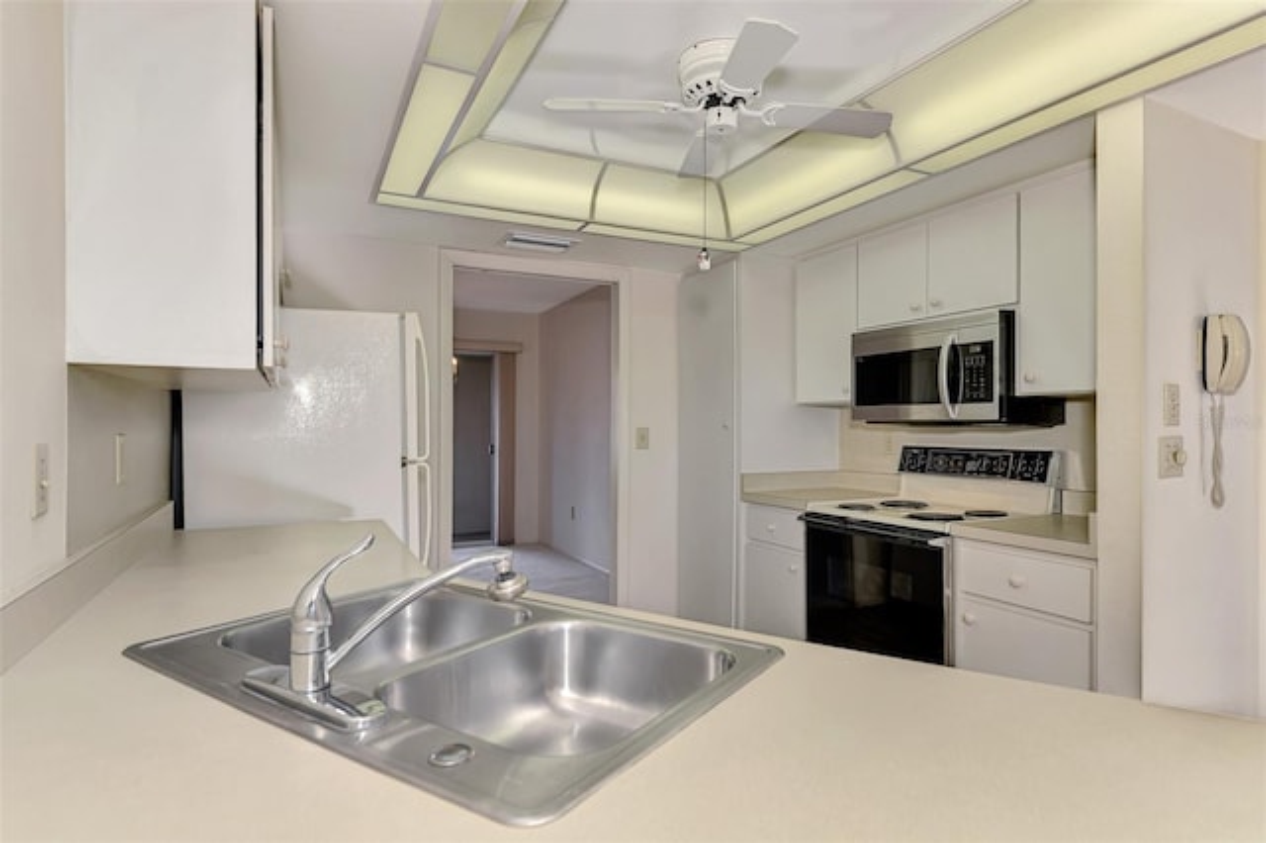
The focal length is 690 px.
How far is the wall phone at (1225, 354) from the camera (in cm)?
197.6
